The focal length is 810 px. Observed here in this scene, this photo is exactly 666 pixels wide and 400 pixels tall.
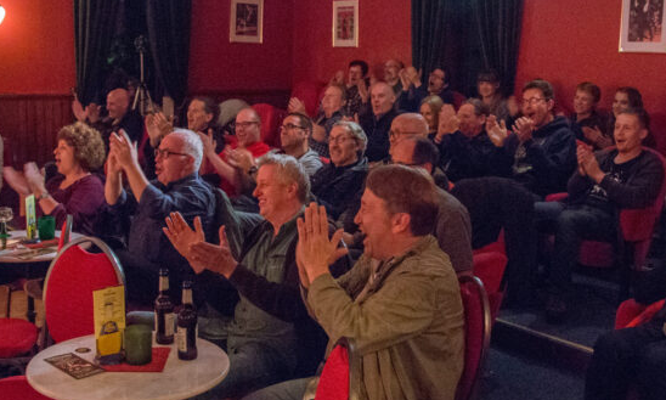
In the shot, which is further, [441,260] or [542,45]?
[542,45]

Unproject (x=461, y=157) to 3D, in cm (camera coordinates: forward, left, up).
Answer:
(592, -93, 31)

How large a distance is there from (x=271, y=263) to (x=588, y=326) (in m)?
2.35

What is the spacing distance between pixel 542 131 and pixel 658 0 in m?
1.73

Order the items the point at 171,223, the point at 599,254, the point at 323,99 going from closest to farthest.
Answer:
the point at 171,223
the point at 599,254
the point at 323,99

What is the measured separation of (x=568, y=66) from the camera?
7753mm

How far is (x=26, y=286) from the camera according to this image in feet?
14.1

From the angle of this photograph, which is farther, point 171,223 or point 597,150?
point 597,150

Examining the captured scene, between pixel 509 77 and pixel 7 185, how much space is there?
5031mm

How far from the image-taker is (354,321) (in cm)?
240

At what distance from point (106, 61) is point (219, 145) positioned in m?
1.65

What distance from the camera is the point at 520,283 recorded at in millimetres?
5004

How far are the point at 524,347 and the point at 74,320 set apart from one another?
8.33ft

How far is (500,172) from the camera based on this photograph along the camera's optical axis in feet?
19.4

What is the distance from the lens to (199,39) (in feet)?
32.8

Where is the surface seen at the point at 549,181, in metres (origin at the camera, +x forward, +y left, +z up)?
(6.10, -1.61, 0.14)

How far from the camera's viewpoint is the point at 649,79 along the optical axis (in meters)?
7.16

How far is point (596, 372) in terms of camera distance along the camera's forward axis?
10.6ft

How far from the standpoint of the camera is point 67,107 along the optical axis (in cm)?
906

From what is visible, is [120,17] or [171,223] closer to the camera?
[171,223]

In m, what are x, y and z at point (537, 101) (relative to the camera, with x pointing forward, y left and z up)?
(6.51, -1.63, 0.79)

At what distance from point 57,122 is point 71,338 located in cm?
629

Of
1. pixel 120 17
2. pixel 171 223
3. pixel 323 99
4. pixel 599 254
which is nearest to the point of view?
pixel 171 223
